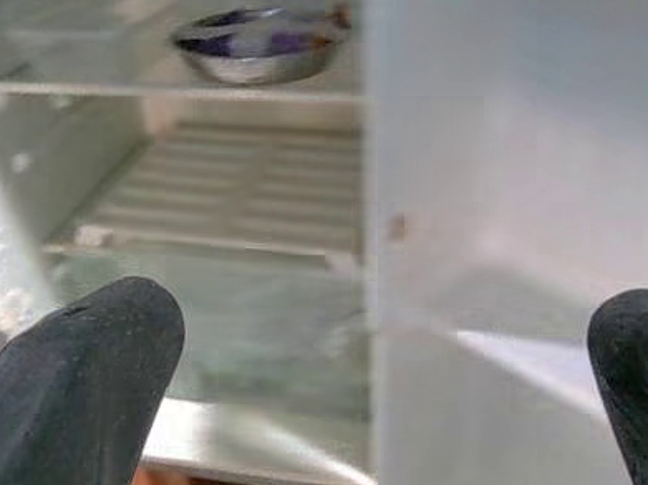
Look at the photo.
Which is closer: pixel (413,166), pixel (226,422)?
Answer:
pixel (413,166)
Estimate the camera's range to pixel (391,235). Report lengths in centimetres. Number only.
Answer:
33.7
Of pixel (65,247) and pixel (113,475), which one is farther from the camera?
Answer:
pixel (65,247)
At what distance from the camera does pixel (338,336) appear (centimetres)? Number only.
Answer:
68.3
